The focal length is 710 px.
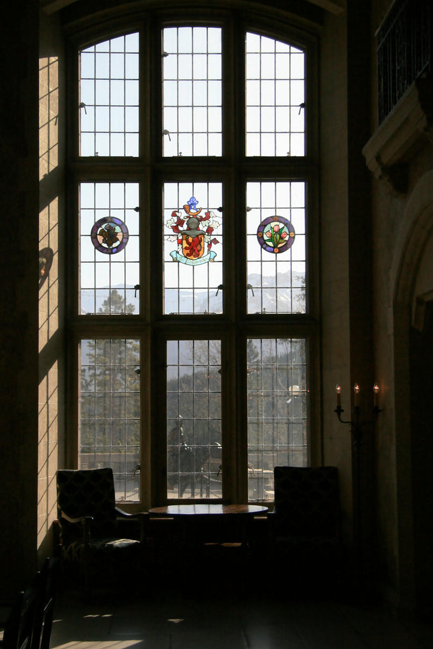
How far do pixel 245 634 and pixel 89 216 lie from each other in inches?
176

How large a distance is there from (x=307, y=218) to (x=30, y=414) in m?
3.54

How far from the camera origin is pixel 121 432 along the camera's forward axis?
7.42 metres

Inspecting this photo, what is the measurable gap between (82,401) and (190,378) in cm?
116

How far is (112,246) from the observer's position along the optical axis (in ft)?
24.9

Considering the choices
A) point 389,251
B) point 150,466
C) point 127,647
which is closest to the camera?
point 127,647

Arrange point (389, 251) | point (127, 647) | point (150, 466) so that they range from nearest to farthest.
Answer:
1. point (127, 647)
2. point (389, 251)
3. point (150, 466)

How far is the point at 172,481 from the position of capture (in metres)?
7.40

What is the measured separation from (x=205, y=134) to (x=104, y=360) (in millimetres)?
2677

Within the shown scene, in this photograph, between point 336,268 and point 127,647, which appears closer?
point 127,647

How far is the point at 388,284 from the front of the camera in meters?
6.13

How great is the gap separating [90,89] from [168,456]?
13.2ft

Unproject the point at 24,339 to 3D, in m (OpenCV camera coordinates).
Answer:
(-1.80, 0.14, 6.64)

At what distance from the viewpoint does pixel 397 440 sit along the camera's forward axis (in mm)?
5833

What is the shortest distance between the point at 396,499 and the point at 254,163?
12.5 ft

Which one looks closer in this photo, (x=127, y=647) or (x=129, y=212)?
(x=127, y=647)

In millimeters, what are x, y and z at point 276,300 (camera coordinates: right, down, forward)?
(639, -262, 7632)

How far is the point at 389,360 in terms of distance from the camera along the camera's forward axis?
19.9 ft

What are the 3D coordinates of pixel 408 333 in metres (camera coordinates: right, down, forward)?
(1.59, 0.08, 5.88)

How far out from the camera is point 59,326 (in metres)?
7.28

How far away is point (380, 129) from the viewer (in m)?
5.12

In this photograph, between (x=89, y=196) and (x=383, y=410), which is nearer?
(x=383, y=410)

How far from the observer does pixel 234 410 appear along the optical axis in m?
7.41
